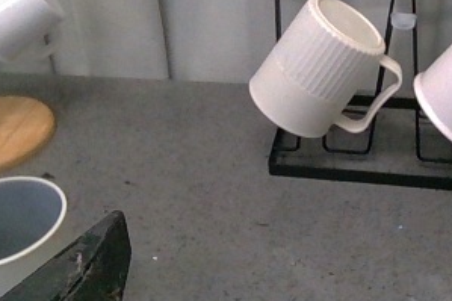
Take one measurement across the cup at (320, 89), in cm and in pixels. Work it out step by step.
Real span ≈ 11.5 cm
Edge pixels: (289, 132), (369, 22)
Span in pixels = √((369 - 289)² + (132 - 22)²) = 136 px
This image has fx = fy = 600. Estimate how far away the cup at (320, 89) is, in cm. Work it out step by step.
Depth = focal length · real span / span in pixels = 600 · 11.5 / 136 = 50.7 cm
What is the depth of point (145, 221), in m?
0.504
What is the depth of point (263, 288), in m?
0.444
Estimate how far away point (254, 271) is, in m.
0.457
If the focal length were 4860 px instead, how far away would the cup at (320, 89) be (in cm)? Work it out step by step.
Depth = focal length · real span / span in pixels = 4860 · 11.5 / 136 = 411.0 cm
